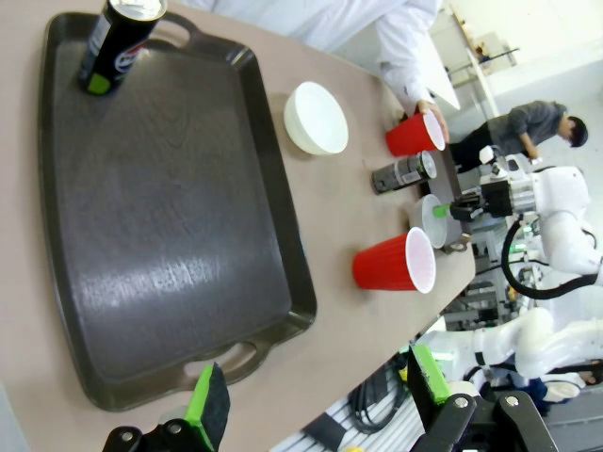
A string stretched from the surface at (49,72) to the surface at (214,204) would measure 9 inches.
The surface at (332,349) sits 18 inches from the camera.
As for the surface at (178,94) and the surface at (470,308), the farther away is the surface at (470,308).
